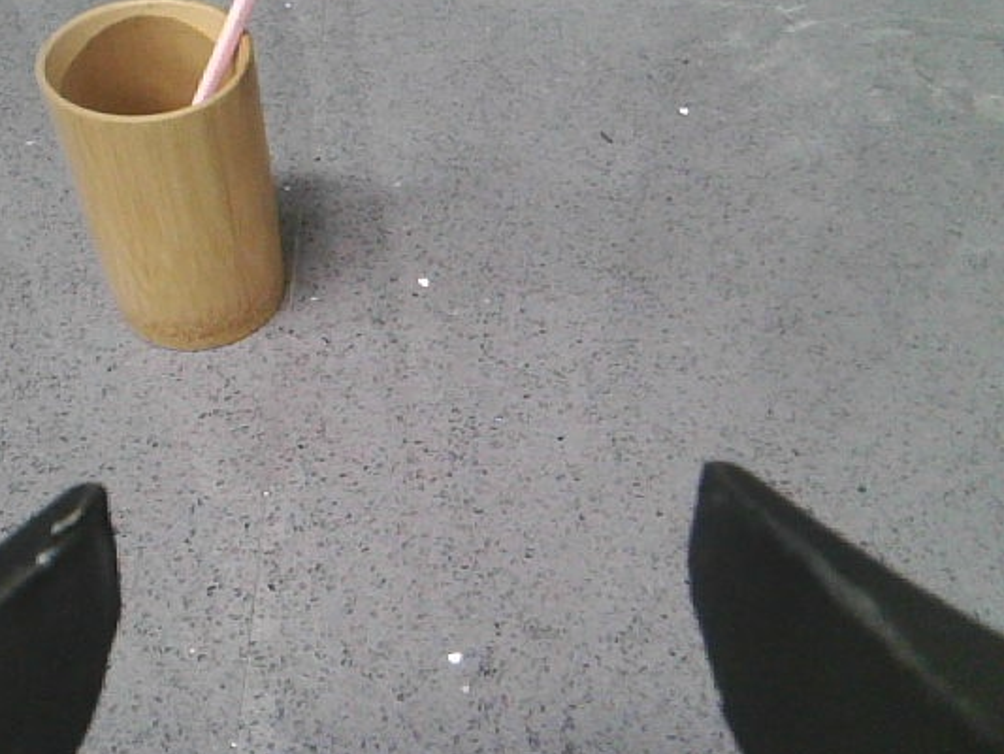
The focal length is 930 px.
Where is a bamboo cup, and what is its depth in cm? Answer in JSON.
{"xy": [170, 174], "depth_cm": 33.2}
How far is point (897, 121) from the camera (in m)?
0.53
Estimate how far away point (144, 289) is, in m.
0.38
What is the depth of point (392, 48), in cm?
57.6
